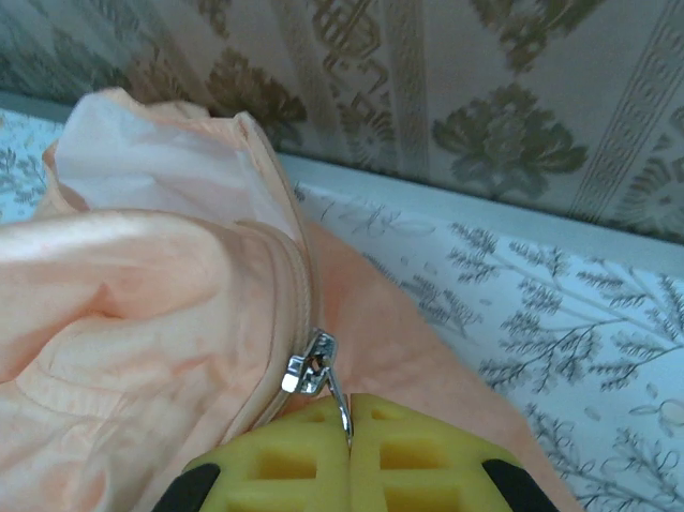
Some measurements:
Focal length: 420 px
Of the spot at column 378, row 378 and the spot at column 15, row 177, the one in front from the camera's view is the spot at column 378, row 378.
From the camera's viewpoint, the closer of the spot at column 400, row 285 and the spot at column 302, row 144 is the spot at column 400, row 285.
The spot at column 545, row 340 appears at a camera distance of 17.3 centimeters.
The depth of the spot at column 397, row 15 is 15.7 centimeters.
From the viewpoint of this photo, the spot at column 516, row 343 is 17.5 centimeters away.
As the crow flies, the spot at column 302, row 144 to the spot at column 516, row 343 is 16.9 centimeters.
